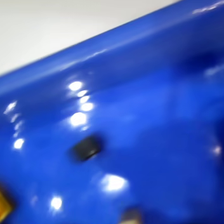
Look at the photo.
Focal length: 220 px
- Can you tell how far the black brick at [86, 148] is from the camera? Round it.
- 15 centimeters
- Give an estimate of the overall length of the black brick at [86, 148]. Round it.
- 2 centimeters
